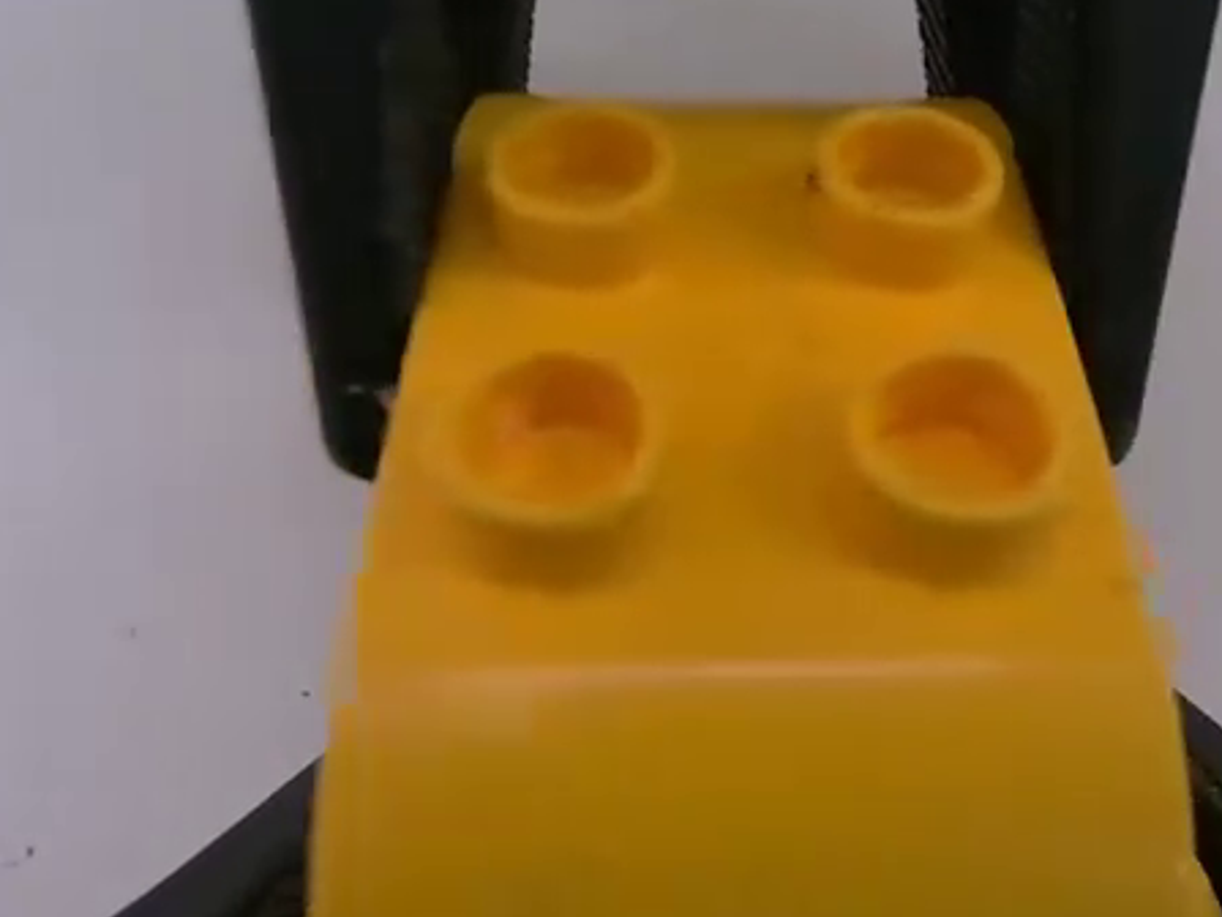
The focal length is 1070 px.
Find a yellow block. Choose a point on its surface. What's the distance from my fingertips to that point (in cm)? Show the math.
Where the fingertips would meet: at (779, 752), depth ~ 9.5 cm
Yellow block: at (754, 683), depth ~ 4.4 cm
Forward = object depth - fingertip depth = 4.4 - 9.5 = -5.1 cm
Right of the fingertips ~ -0.1 cm
Down from the fingertips ~ -2.1 cm
Distance = sqrt(forward**2 + right**2 + down**2) = sqrt((-5.1)**2 + (-0.1)**2 + (-2.1)**2) = 5.5 cm
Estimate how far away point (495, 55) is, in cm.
8.3
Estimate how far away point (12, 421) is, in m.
0.132
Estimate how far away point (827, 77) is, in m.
0.176
